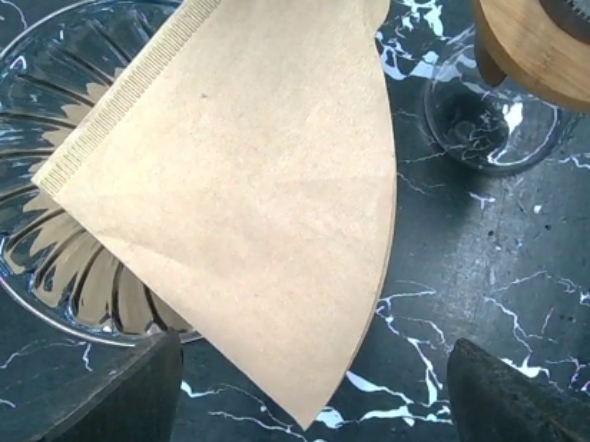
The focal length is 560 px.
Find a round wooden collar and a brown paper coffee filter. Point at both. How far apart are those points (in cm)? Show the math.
Round wooden collar: at (553, 52), depth: about 19.5 cm
Brown paper coffee filter: at (232, 166), depth: about 16.4 cm
Offset in the image plane: about 11.7 cm
Depth offset = 19.5 - 16.4 = 3.1 cm
Total distance = sqrt(offset in the image plane^2 + depth offset^2) = sqrt(11.7^2 + 3.1^2) = 12.1 cm
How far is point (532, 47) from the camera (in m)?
0.195
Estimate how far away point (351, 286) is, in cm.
15.4
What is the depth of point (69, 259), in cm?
18.4
